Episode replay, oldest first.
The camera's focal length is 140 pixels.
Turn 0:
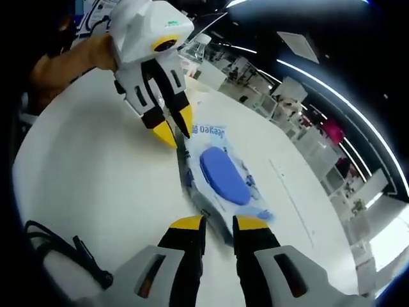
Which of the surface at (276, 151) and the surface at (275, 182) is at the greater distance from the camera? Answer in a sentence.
Ranking the surface at (276, 151) and the surface at (275, 182) by depth, the farther comes out as the surface at (276, 151).
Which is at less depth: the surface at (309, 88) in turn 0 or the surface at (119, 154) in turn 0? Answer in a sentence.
In the depth comparison of the surface at (309, 88) in turn 0 and the surface at (119, 154) in turn 0, the closer one is the surface at (119, 154) in turn 0.
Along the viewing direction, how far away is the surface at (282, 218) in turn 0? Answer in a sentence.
By my estimate, the surface at (282, 218) in turn 0 is 237 millimetres from the camera.
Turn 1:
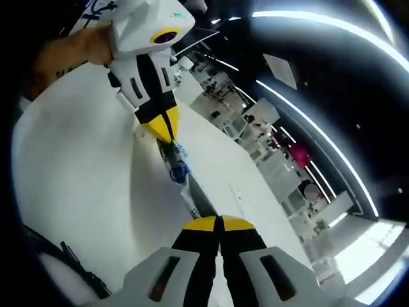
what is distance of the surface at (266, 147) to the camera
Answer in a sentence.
From where the picture was taken, the surface at (266, 147) is about 3823 millimetres away.
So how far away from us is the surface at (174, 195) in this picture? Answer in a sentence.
The range from the camera to the surface at (174, 195) is 232 millimetres.
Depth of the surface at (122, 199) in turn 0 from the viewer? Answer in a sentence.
From where the picture was taken, the surface at (122, 199) in turn 0 is about 112 millimetres away.
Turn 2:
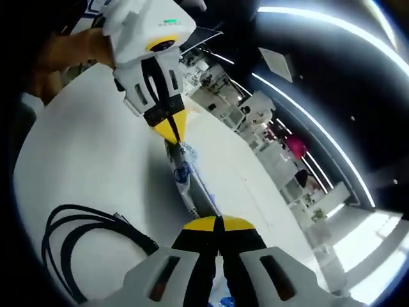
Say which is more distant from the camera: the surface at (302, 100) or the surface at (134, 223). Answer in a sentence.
Measured from the camera, the farther of the surface at (302, 100) and the surface at (134, 223) is the surface at (302, 100).
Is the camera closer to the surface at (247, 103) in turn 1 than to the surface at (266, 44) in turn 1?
no
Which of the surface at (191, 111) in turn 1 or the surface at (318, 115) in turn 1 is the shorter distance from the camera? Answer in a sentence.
Of the surface at (191, 111) in turn 1 and the surface at (318, 115) in turn 1, the one in front from the camera's view is the surface at (191, 111) in turn 1.
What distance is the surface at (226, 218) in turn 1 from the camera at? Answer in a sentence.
Measured from the camera, the surface at (226, 218) in turn 1 is 108 millimetres away.
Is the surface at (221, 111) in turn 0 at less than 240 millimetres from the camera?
no
